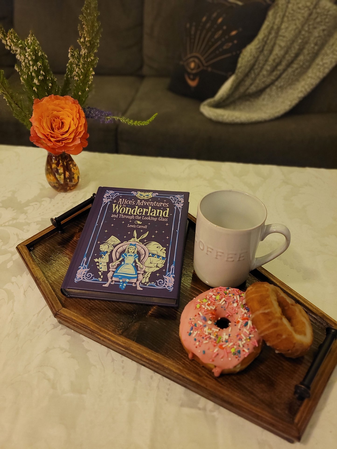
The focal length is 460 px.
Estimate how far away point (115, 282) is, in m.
0.60
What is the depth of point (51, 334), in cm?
59.4
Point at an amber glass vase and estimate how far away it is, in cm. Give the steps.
Position in the image: (61, 172)
Endpoints: (48, 152), (70, 190)
Size in the image = √((70 − 48)² + (190 − 152)²) = 44 px
Actual size ≈ 7.5 cm
Depth = focal length × actual size ÷ size in the image = 460 × 7.5 ÷ 44 = 78.4 cm
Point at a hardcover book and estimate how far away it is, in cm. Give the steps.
Position in the image: (130, 248)
Endpoints: (86, 297), (181, 191)
Size in the image = √((181 − 86)² + (297 − 191)²) = 142 px
Actual size ≈ 20.1 cm
Depth = focal length × actual size ÷ size in the image = 460 × 20.1 ÷ 142 = 65.1 cm
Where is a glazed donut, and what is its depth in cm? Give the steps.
Position in the image: (220, 331)
Endpoints: (202, 293), (237, 371)
Size in the image = √((237 − 202)² + (371 − 293)²) = 85 px
Actual size ≈ 10.1 cm
Depth = focal length × actual size ÷ size in the image = 460 × 10.1 ÷ 85 = 54.7 cm
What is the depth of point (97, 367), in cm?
56.3
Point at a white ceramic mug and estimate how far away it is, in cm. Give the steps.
Position in the image: (231, 238)
Endpoints: (214, 286), (246, 194)
Size in the image = √((246 − 214)² + (286 − 194)²) = 97 px
Actual size ≈ 12.8 cm
Depth = focal length × actual size ÷ size in the image = 460 × 12.8 ÷ 97 = 60.7 cm
